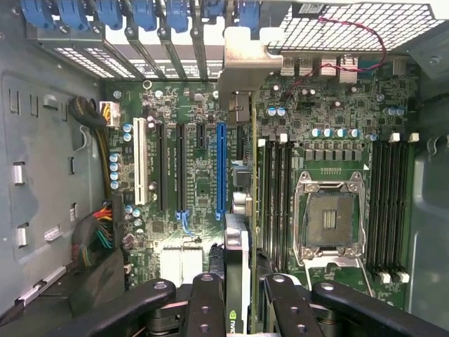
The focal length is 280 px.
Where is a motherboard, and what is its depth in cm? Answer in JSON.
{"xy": [183, 161], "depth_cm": 27.5}
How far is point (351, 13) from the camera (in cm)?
17.4
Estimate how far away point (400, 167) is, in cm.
29.1
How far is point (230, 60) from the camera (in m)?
0.113
